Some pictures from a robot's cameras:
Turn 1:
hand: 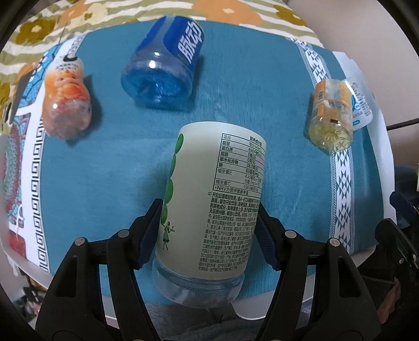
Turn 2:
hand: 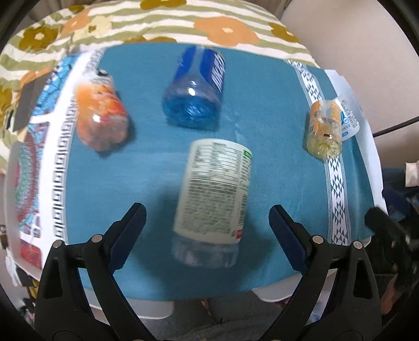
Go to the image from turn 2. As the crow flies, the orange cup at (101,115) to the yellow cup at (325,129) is 11 in.
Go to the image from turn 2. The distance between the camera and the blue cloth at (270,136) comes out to 8 in.
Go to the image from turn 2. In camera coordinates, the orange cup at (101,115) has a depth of 5 in.
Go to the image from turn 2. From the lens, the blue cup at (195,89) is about 6 in away.
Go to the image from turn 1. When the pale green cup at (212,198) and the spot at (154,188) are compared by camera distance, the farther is the spot at (154,188).
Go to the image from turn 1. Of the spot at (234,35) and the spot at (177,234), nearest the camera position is the spot at (177,234).
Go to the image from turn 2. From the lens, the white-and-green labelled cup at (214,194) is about 5 in away.
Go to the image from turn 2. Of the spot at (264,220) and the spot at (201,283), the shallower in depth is the spot at (201,283).
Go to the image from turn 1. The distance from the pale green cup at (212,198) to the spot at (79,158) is 6 in.
